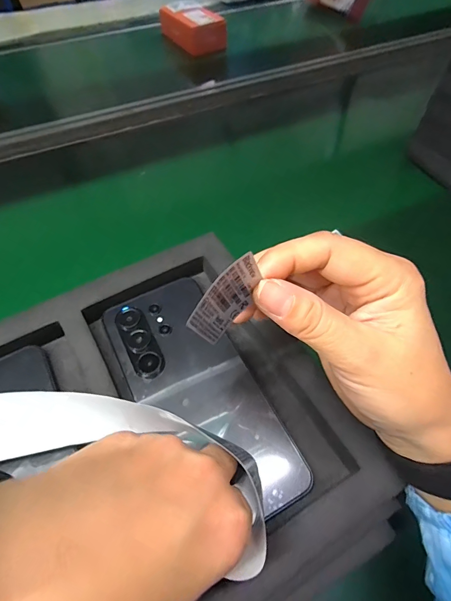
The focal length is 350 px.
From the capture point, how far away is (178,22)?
0.849 meters

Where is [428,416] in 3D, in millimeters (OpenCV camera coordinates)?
(85, 49, 148)

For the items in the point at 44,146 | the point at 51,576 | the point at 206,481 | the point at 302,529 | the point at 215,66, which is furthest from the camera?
the point at 215,66

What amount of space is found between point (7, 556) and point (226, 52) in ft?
3.662

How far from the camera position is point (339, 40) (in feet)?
3.217

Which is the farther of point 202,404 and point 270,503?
point 202,404

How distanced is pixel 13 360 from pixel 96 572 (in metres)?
0.187

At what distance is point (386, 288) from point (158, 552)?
128mm

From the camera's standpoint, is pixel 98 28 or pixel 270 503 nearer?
pixel 270 503

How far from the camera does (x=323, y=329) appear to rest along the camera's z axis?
146 millimetres

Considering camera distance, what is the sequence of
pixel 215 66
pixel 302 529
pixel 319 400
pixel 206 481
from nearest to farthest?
pixel 206 481
pixel 302 529
pixel 319 400
pixel 215 66

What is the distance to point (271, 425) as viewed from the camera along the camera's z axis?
0.220m

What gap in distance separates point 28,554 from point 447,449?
16.6 cm

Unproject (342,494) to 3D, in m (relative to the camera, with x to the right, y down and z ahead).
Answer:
(0.063, 0.104, 0.189)

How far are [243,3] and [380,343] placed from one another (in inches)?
51.95

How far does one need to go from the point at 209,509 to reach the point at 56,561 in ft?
0.170

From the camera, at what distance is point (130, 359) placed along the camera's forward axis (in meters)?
0.243

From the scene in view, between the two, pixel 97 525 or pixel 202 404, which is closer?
pixel 97 525

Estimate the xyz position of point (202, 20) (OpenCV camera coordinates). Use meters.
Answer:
(-0.055, -0.683, 0.859)

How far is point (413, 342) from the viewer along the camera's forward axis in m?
0.146

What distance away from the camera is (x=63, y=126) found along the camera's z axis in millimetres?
688

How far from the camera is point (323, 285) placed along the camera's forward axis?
180 millimetres

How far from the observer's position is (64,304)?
0.251 meters
